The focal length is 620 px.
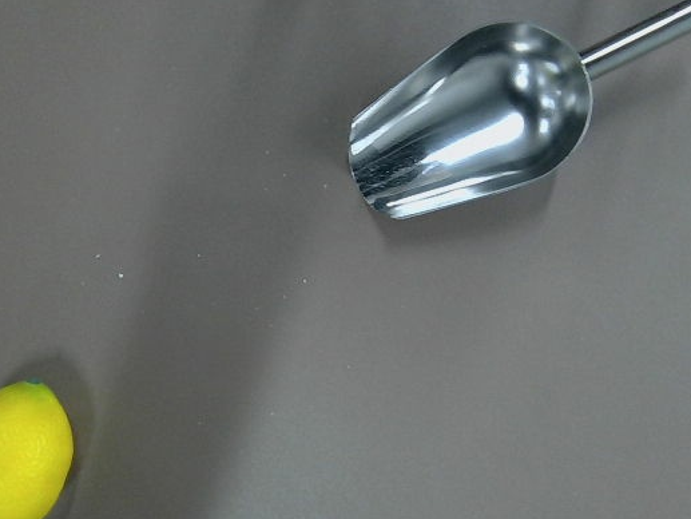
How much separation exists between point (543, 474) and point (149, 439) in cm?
24.8

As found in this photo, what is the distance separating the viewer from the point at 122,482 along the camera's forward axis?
15.34 inches

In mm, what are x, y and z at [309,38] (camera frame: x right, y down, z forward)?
(-23, -144, 402)

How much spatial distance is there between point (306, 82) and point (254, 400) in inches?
8.12

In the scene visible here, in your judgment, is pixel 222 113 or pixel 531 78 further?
pixel 222 113

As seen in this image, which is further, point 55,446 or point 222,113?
point 222,113

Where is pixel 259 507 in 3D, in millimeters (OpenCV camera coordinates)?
(-53, 155, 386)

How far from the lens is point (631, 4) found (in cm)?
39.7

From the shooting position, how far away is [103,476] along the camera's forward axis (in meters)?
0.390

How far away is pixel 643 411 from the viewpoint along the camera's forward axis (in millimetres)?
382

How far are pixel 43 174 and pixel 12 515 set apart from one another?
0.205 meters

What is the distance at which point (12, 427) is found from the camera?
1.131 ft

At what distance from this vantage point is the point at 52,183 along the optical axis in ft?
1.318

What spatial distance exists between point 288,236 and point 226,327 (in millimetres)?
70

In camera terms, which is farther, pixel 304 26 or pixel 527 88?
pixel 304 26

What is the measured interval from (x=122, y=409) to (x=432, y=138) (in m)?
0.257

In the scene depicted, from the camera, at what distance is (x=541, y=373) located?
1.265 feet

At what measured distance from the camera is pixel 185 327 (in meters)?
0.394

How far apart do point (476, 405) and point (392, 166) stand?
6.24 inches

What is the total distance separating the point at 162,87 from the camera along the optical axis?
40.3 cm

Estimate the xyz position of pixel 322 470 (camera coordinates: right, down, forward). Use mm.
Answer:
(-14, 132, 387)
